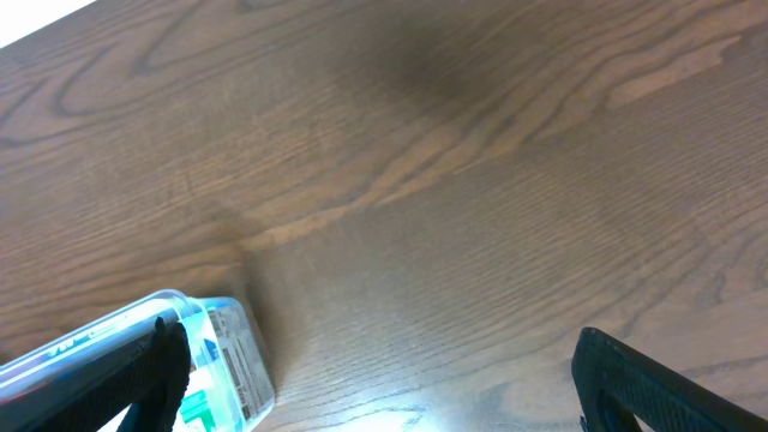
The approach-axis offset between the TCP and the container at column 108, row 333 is 0.142 m.
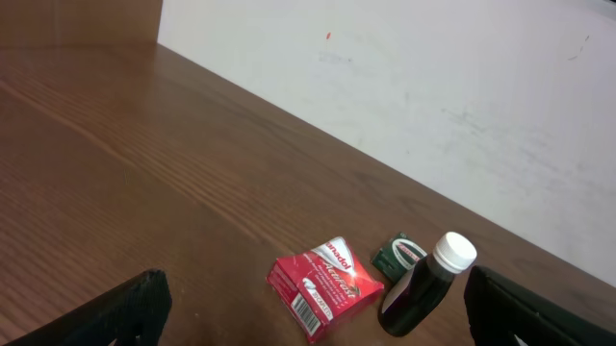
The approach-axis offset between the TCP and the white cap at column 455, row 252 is 0.132 m.
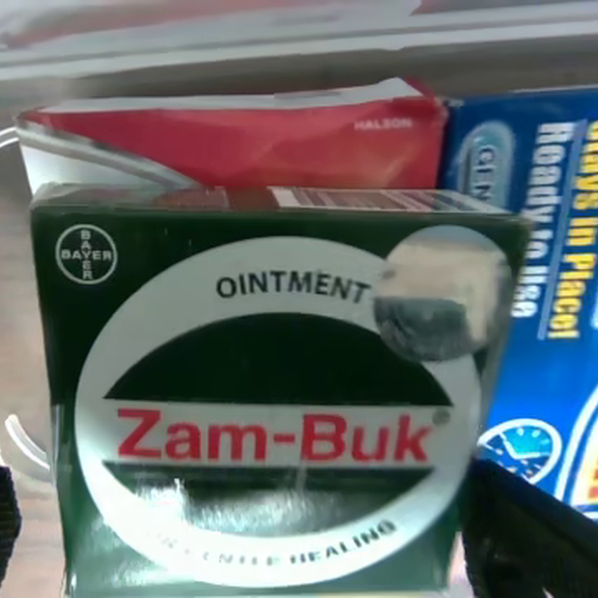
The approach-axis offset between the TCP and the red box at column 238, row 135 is 0.022 m.
